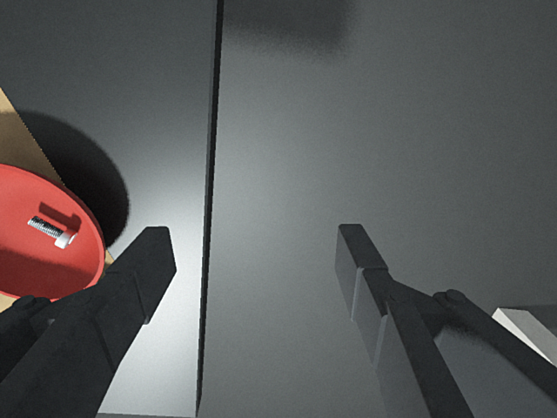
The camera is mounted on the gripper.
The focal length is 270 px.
Where along the depth axis is the bolt @ (54, 232), counting from the camera? Give it in cm.
Answer: 20.5 centimetres.
Where along the depth axis is the bowl @ (36, 250), counting from the camera? Give it in cm.
Answer: 22.4 centimetres.
Where along the depth axis is point (320, 121), counting from the camera? Give it in cm.
Answer: 90.9 centimetres.
Where along the depth axis is point (534, 258), counting from the camera? Give it in cm.
Answer: 119.1 centimetres.
Where along the depth axis is point (285, 354), counting from the camera? Give it in cm.
Answer: 141.9 centimetres.
Where along the depth axis is point (465, 246), counting from the camera? Give it in cm.
Answer: 115.2 centimetres.
